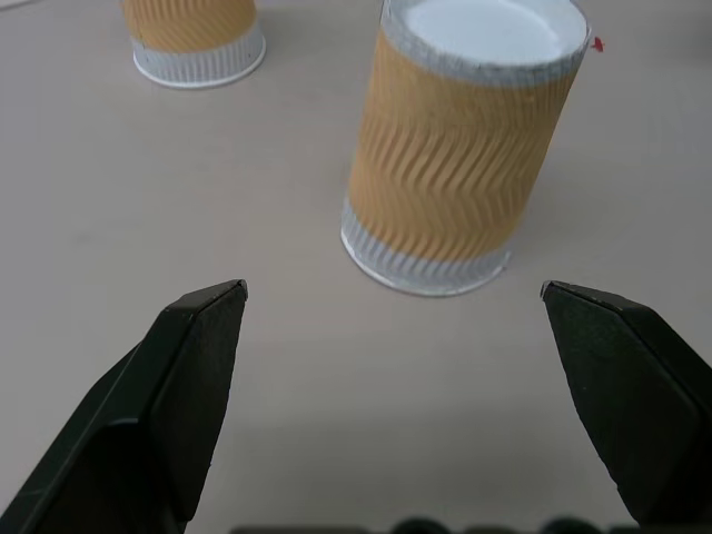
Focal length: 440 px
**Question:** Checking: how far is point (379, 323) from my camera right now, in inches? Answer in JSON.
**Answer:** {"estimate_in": 6.9}

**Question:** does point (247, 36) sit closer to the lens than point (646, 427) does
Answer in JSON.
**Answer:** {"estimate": false}

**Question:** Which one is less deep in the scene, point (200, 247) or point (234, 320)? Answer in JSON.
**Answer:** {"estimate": "point (234, 320)"}

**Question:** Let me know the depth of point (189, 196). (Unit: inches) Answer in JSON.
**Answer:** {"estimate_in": 8.1}

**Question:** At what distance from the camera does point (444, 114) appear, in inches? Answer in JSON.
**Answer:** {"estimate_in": 5.0}

